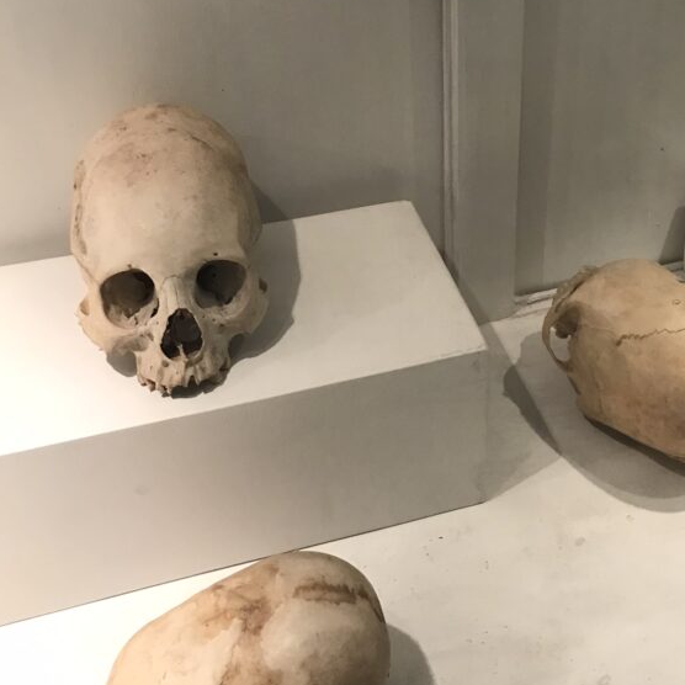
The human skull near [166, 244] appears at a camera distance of 40.2 inches.
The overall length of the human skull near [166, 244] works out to 7.2 inches.
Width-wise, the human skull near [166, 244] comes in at 4.8 inches.
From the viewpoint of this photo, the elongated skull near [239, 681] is 36.0 inches away.
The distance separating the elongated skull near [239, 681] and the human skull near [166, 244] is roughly 10.8 inches.
